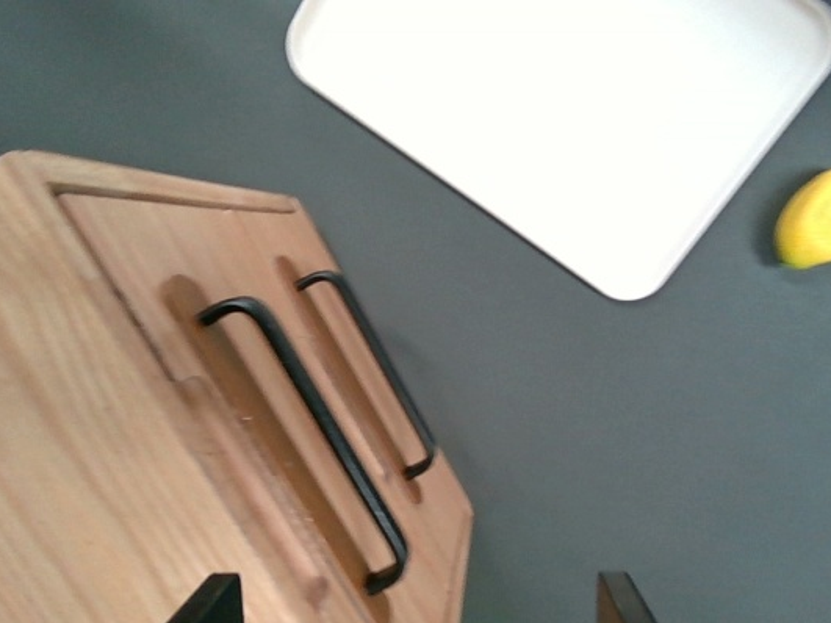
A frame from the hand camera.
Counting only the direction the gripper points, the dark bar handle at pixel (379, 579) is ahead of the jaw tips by 6.0 inches.
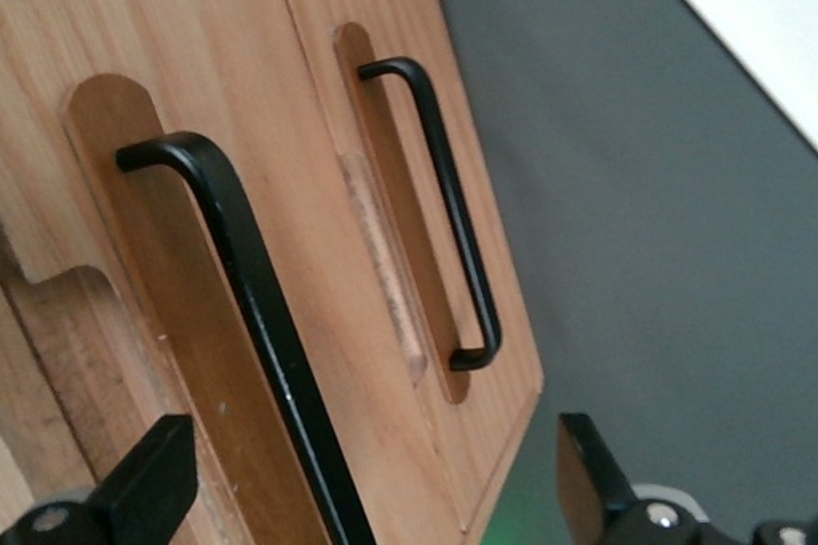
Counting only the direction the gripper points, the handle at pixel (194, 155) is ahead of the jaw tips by 0.6 inches.
